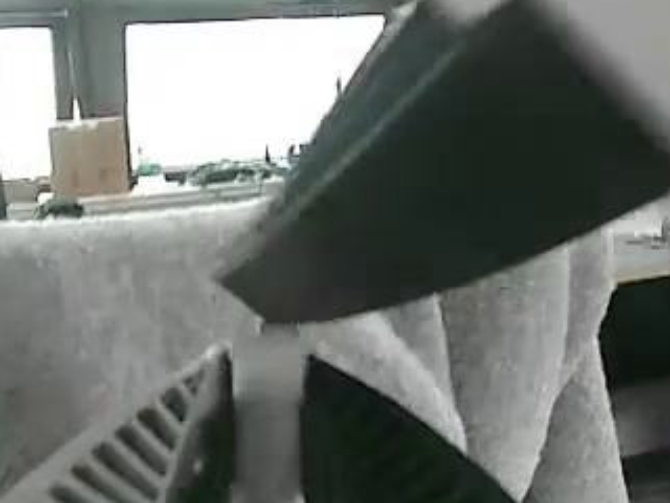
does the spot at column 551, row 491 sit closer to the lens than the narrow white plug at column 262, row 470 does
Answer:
No.
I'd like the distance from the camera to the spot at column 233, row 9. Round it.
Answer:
About 202 centimetres.
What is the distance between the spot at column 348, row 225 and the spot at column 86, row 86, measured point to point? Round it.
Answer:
About 199 centimetres.
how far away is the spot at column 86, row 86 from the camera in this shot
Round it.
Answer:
About 198 centimetres.
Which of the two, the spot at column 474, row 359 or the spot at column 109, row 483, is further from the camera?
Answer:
The spot at column 474, row 359.
